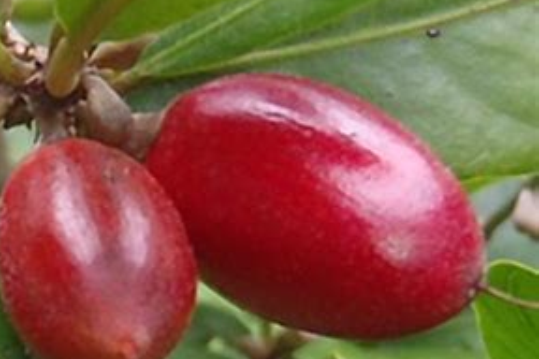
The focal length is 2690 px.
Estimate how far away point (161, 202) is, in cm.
18.5
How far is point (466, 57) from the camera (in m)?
0.206
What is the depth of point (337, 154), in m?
0.184
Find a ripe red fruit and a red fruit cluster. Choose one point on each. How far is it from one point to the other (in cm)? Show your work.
Ripe red fruit: at (317, 206), depth ≈ 18.3 cm
Red fruit cluster: at (94, 238), depth ≈ 18.2 cm
Gap in the image plane ≈ 1.5 cm
Depth gap = 18.3 - 18.2 = 0.1 cm
Distance = √(gap in the image plane² + depth gap²) = √(1.5² + 0.1²) = 1.5 cm
